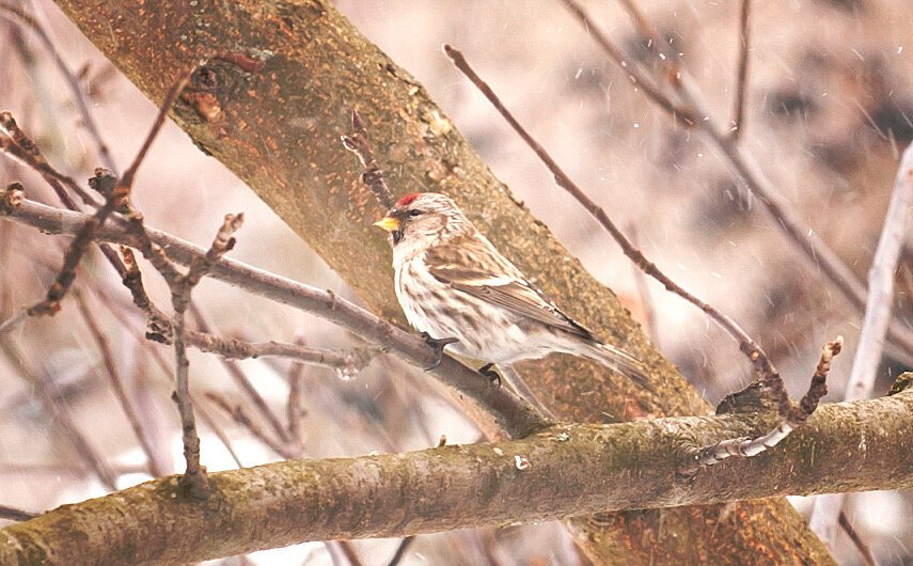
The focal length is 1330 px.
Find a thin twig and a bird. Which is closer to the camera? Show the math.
Thin twig: at (617, 234), depth ~ 49.2 cm
Bird: at (478, 293), depth ~ 57.1 cm
Comparison: 49.2 < 57.1
Answer: thin twig
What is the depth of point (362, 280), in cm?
55.1
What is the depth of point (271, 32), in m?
0.51
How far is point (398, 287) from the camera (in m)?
0.55
